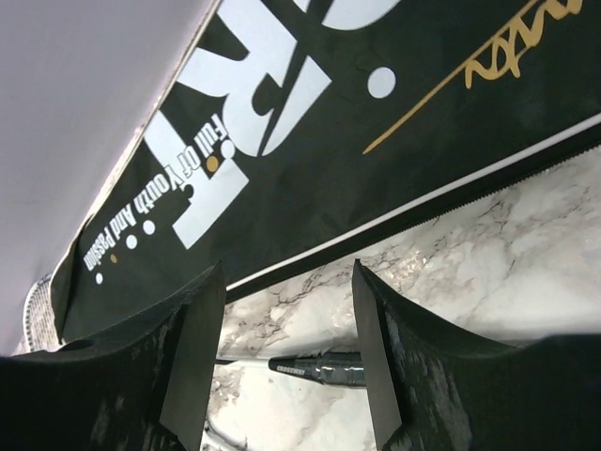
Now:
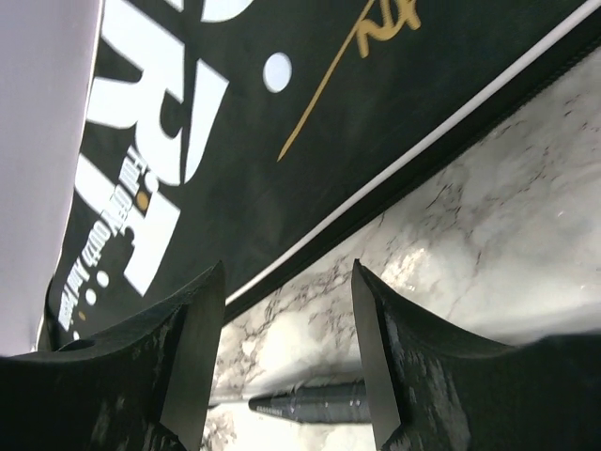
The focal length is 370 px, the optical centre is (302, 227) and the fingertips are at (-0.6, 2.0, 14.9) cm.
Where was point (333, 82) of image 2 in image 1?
[433, 102]
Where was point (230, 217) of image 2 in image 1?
[300, 194]
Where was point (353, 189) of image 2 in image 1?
[423, 191]
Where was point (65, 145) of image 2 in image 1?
[138, 99]
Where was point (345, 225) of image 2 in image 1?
[405, 220]
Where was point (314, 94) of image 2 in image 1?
[412, 107]
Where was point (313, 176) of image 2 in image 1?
[393, 173]
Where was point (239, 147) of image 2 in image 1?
[327, 137]
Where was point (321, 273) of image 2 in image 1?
[368, 257]
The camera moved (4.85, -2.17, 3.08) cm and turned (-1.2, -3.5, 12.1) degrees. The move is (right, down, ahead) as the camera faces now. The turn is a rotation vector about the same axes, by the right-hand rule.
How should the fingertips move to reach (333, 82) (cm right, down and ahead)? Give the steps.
Same point in image 1: (433, 102)
Lens distortion: small
With the camera's turn undone = (433, 102) rotated by (1.2, 3.5, -12.1) degrees = (429, 63)
Disparity in x = 429 − 333 = 96 px
Pixels from centre = 429 − 302 = 127 px
Depth = (focal length × move right − pixels from centre × move ahead) / disparity = (370 × 4.85 − 127 × 3.08) / 96 = (1794.5 − 391.16) / 96 = 1403.34 / 96 = 14.6 cm
Right of the camera = (x − centre x) × depth / focal length = (333 − 302) × 14.6 / 370 = 1.2 cm
Down from the camera = (y − centre y) × depth / focal length = (82 − 227) × 14.6 / 370 = -5.7 cm
Offset = (right, down, depth) − fingertips = (1.2, -5.7, 14.6) − (-0.6, 2.0, 14.9) = (1.8, -7.7, -0.3) cm
Would closing now pinch that exact spot? no
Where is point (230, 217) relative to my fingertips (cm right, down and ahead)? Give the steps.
Same point in image 1: (300, 194)
Lens distortion: small
With the camera's turn undone = (300, 194) rotated by (1.2, 3.5, -12.1) degrees = (315, 185)
Disparity in x = 315 − 230 = 85 px
Pixels from centre = 315 − 302 = 13 px
Depth = (focal length × move right − pixels from centre × move ahead) / disparity = (370 × 4.85 − 13 × 3.08) / 85 = (1794.5 − 40.04) / 85 = 1754.46 / 85 = 20.6 cm
Right of the camera = (x − centre x) × depth / focal length = (230 − 302) × 20.6 / 370 = -4.0 cm
Down from the camera = (y − centre y) × depth / focal length = (217 − 227) × 20.6 / 370 = -0.6 cm
Offset = (right, down, depth) − fingertips = (-4.0, -0.6, 20.6) − (-0.6, 2.0, 14.9) = (-3.4, -2.6, 5.7) cm
Would closing now pinch that exact spot? no
